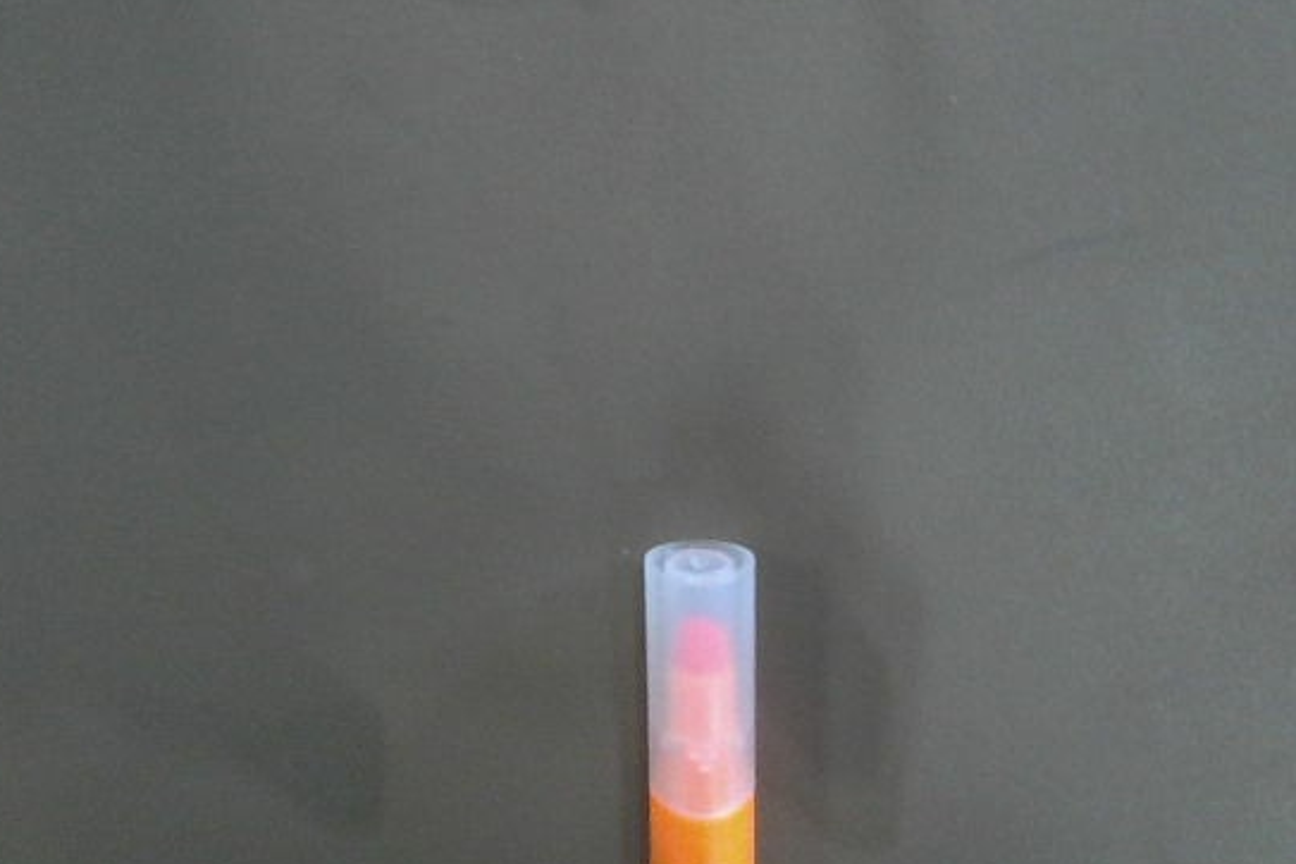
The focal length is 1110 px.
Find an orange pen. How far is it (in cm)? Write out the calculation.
Position in the image: (702, 581)
Opposite edges: (648, 719), (753, 719)
Apparent span = 753 - 648 = 105 px
Real span ≈ 1.5 cm
Distance from the camera = focal length · real span / apparent span = 1110 · 1.5 / 105 = 15.9 cm
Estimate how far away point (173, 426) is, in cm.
16.6
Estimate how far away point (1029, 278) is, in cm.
15.8
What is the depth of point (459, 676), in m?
0.171
